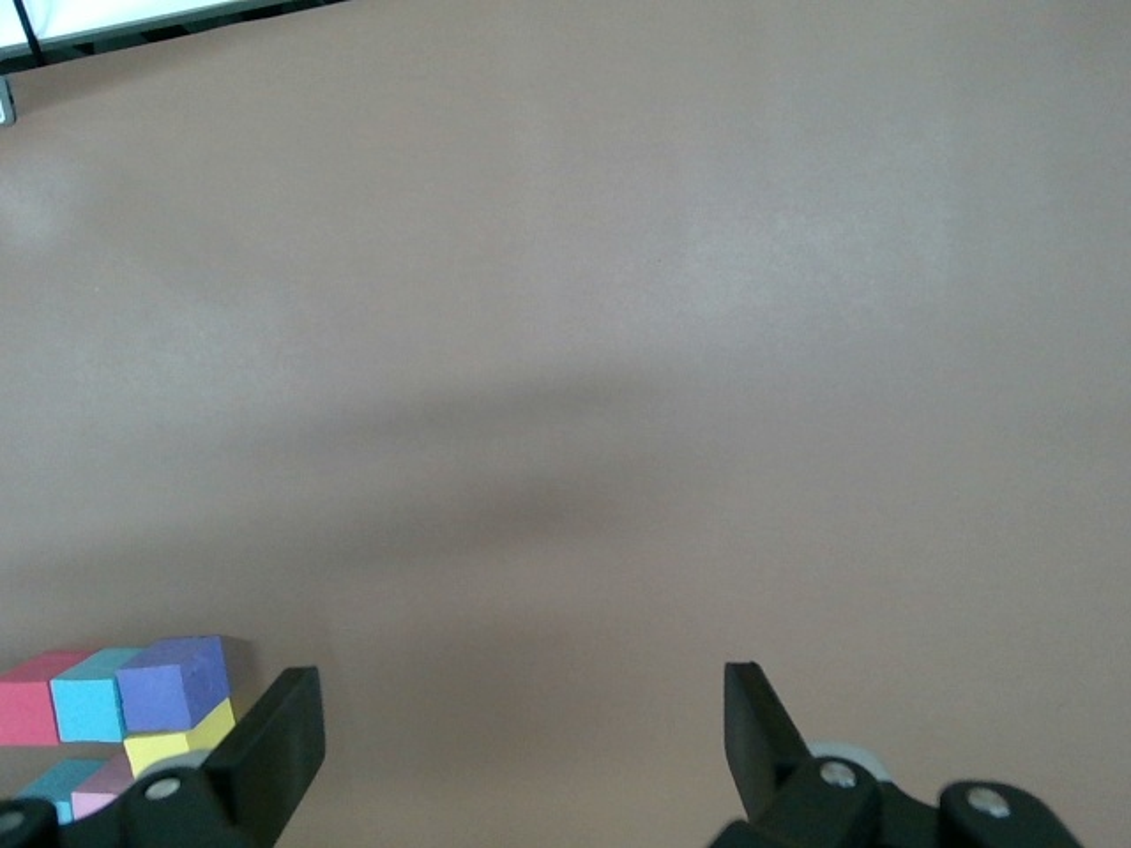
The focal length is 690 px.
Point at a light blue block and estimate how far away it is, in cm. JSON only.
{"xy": [83, 693], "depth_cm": 58.3}
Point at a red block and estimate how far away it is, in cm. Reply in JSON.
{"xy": [37, 723], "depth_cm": 59.6}
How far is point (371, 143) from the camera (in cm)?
55.3
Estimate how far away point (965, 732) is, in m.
0.568
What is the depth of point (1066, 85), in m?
0.486
